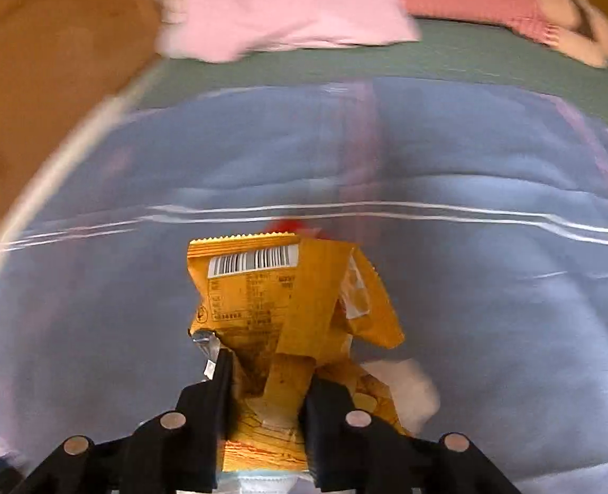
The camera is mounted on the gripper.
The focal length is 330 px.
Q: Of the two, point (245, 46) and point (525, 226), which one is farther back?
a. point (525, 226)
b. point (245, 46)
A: b. point (245, 46)
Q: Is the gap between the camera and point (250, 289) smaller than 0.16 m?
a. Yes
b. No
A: a. Yes
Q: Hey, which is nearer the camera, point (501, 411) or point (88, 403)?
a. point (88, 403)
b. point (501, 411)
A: b. point (501, 411)
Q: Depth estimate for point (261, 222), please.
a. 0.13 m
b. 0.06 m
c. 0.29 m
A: c. 0.29 m
